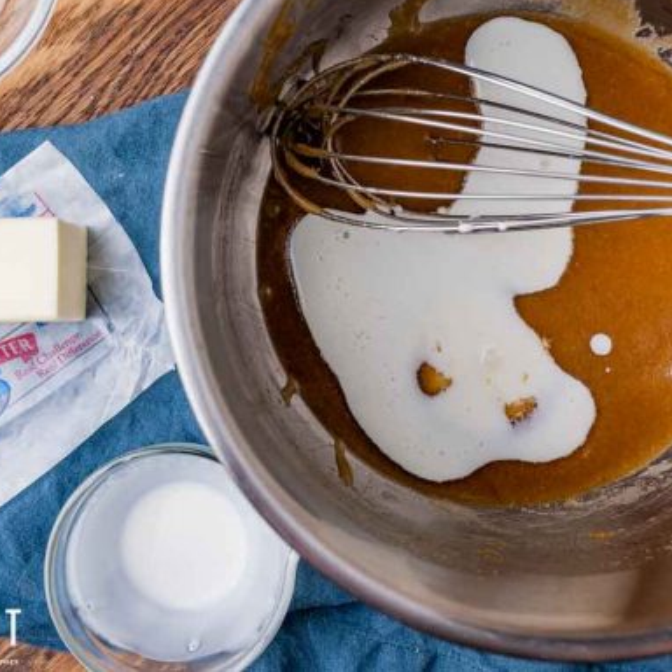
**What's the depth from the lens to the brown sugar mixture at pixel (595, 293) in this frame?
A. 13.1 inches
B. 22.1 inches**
B

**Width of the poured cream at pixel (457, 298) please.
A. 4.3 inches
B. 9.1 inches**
A

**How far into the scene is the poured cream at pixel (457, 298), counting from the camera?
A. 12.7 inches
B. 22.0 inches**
B

